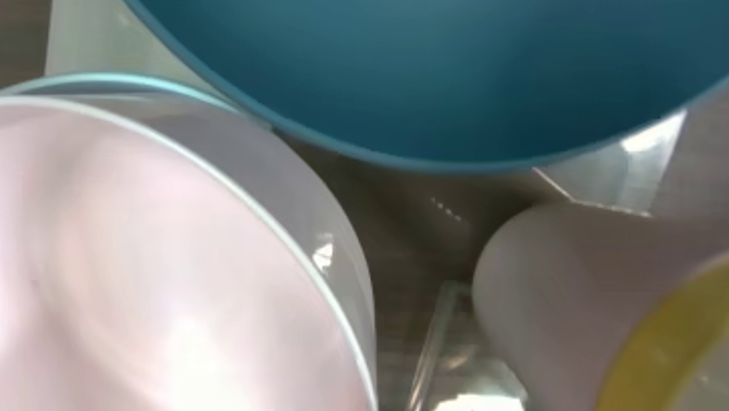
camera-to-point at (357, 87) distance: 6.8 in
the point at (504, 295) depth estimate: 8.5 in
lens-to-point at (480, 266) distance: 9.3 in
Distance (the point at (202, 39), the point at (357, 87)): 1.9 in
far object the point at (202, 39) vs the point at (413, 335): The point at (413, 335)
